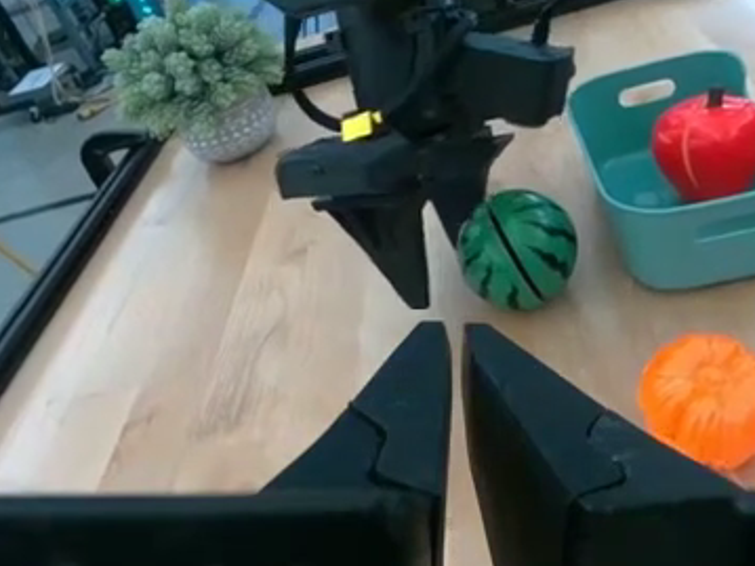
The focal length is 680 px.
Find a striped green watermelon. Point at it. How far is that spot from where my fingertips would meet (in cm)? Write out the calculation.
Where the fingertips would meet: at (459, 358), depth ~ 11.0 cm
Striped green watermelon: at (518, 249), depth ~ 34.2 cm
Forward = object depth - fingertip depth = 34.2 - 11.0 = 23.2 cm
Right of the fingertips ~ 5.1 cm
Down from the fingertips ~ -1.4 cm
Straight-line distance = sqrt(forward**2 + right**2 + down**2) = sqrt(23.2**2 + 5.1**2 + (-1.4)**2) = 23.8 cm
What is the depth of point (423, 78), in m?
0.319
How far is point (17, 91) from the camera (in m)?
4.325
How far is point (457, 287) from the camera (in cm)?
40.1
